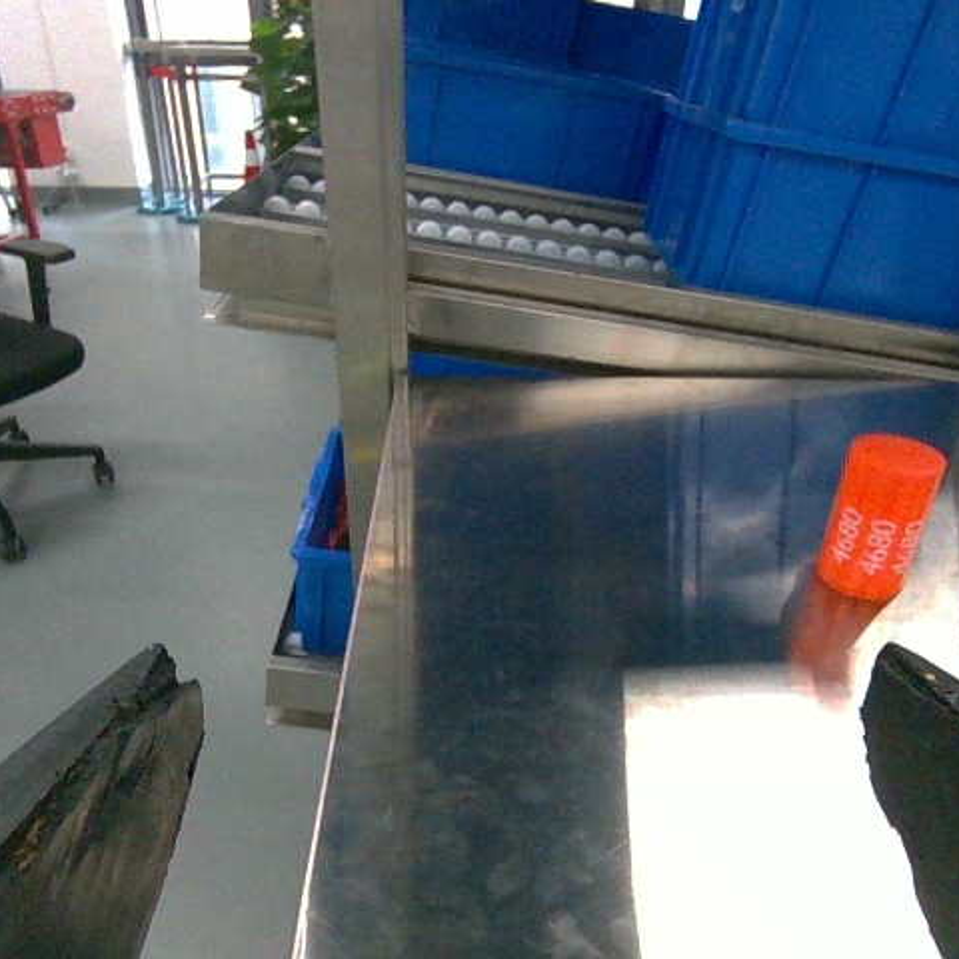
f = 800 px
Is the orange capacitor a place that the small blue bin at (x=562, y=128) reaches by moving closer to the camera or farther from the camera? -> closer
Which horizontal direction should the orange capacitor be moved so that it is in the centre of the image, not off to one side? -> left
Up or down in the image: which way must the small blue bin at (x=562, y=128) move to reach the orange capacitor? -> down
If the robot picked up the orange capacitor, which horizontal direction would it need to carry it to reach the small blue bin at (x=562, y=128)? -> left
